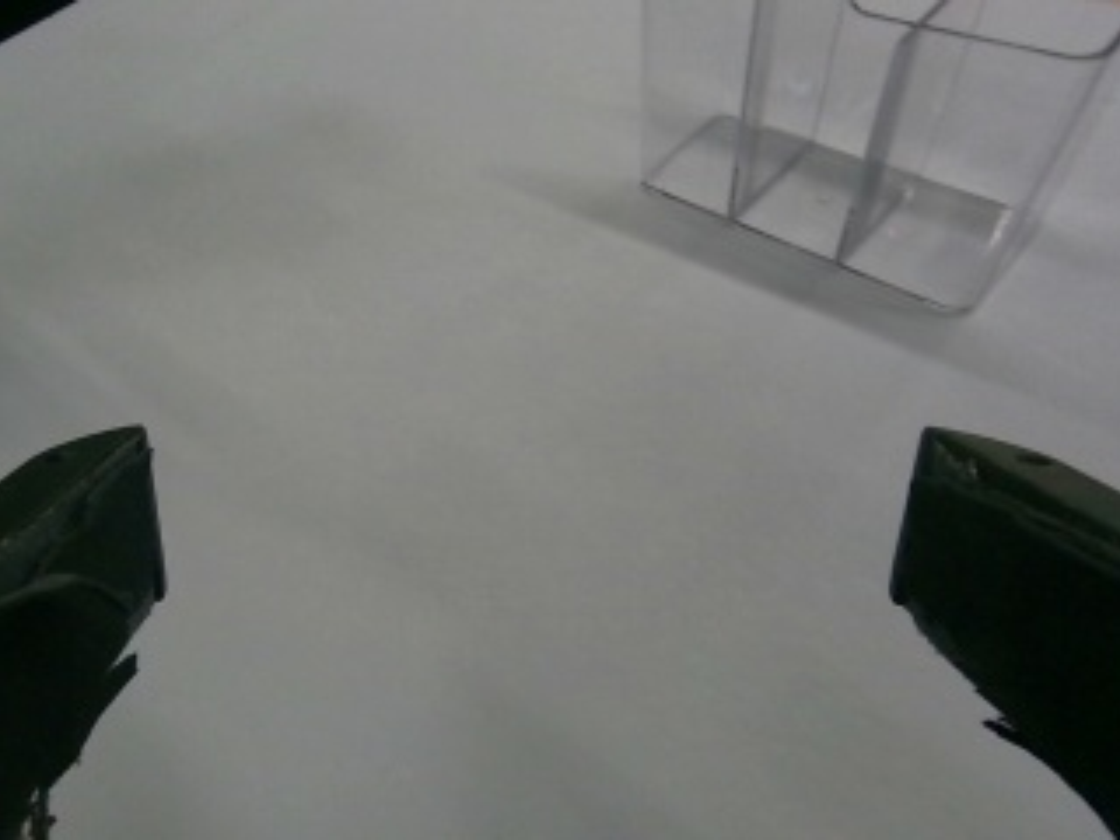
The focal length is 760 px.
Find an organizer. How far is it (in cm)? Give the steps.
Position in the image: (866, 120)
Edge pixels: (645, 155), (1069, 155)
Size in pixels = 1069 - 645 = 424 px
Physical size ≈ 13.2 cm
Depth = focal length * physical size / size in pixels = 760 * 13.2 / 424 = 23.7 cm
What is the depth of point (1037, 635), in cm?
7.1
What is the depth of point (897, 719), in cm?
17.9
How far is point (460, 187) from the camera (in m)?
0.327
